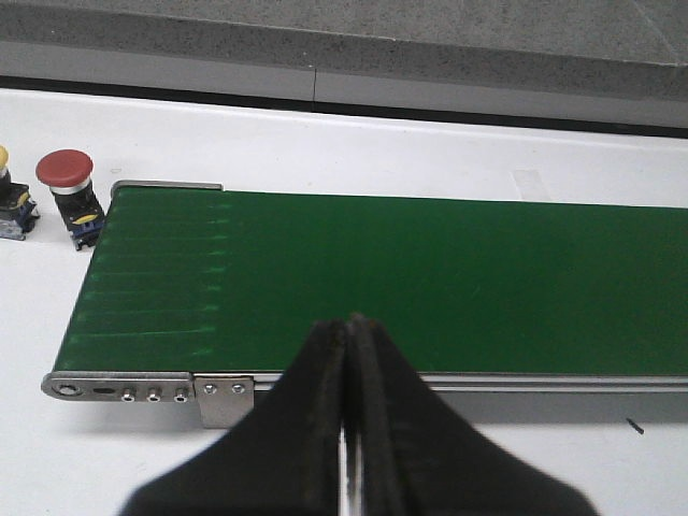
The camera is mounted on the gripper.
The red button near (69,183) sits 38 centimetres from the camera.
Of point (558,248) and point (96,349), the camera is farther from point (558,248).
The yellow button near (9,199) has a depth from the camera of 41 centimetres.
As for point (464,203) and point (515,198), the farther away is point (515,198).
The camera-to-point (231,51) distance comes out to 53 centimetres.
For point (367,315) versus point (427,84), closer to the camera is point (367,315).
